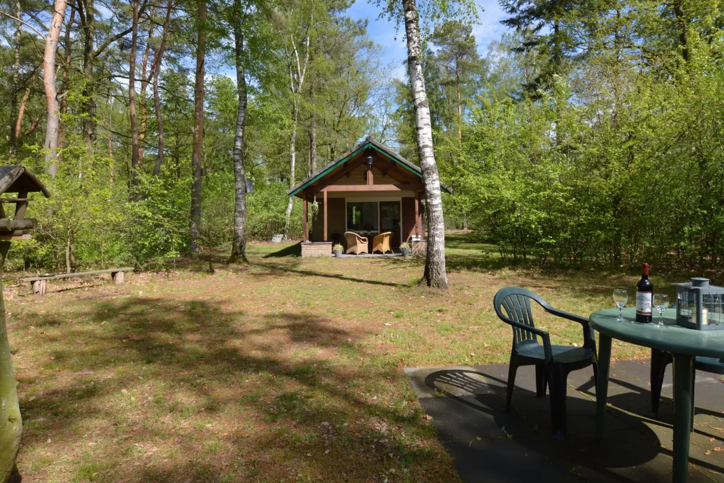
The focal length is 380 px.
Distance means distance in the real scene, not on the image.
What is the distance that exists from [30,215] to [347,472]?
28.7ft

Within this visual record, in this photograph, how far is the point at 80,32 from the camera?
47.6ft

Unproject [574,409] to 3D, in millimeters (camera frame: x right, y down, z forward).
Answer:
(1715, 1335, 3148)

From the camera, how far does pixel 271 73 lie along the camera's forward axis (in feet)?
41.4

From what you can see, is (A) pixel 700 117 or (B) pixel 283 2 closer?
(A) pixel 700 117

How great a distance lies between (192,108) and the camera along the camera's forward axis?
19.1m

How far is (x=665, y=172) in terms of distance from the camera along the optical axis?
8.32 m

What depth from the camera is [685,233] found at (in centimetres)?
829

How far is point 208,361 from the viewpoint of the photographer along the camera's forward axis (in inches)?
174

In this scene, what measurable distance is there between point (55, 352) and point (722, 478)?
627 cm

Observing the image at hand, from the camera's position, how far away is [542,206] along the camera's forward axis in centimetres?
992

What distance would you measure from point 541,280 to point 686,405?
7449 mm

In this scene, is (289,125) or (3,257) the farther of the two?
(289,125)

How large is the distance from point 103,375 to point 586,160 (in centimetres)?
1040

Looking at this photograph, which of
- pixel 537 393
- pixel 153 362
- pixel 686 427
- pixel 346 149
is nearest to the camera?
pixel 686 427

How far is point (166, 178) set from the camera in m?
9.95

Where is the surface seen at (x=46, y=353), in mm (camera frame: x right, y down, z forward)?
(-3765, 1312, 4653)

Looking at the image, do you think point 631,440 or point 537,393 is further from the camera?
point 537,393

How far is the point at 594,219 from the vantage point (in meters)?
9.23

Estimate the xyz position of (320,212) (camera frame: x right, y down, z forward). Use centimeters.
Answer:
(-196, -145, 1797)

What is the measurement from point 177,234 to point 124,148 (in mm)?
18539

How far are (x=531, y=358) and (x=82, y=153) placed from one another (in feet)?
32.7

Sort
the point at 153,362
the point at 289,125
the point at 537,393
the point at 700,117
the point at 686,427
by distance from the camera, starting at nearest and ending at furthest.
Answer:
the point at 686,427
the point at 537,393
the point at 153,362
the point at 700,117
the point at 289,125
